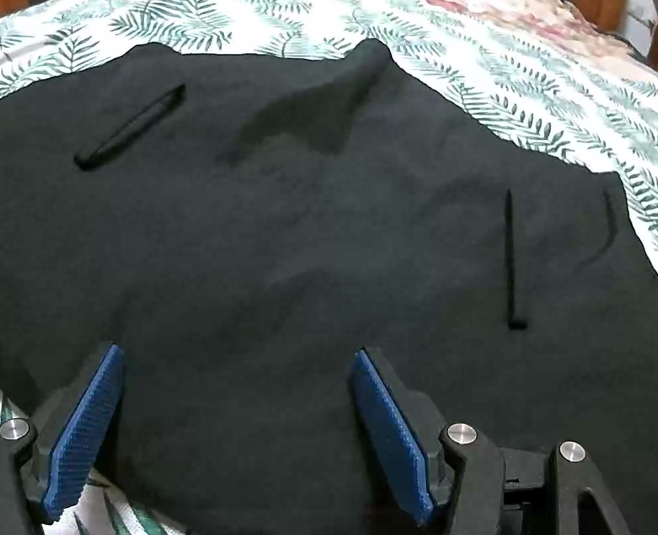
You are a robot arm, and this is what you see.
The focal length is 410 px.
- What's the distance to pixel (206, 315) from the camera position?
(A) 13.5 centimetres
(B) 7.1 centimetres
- (A) 13.5 centimetres
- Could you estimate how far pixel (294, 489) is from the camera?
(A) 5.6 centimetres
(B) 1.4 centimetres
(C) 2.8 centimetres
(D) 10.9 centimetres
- (D) 10.9 centimetres
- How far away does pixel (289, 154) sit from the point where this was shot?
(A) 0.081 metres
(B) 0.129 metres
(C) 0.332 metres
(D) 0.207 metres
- (D) 0.207 metres
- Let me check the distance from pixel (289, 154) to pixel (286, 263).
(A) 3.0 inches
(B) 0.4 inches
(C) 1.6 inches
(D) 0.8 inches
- (A) 3.0 inches
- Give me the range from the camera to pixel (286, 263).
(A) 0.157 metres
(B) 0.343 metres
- (A) 0.157 metres
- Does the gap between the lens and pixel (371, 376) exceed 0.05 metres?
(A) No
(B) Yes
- (B) Yes
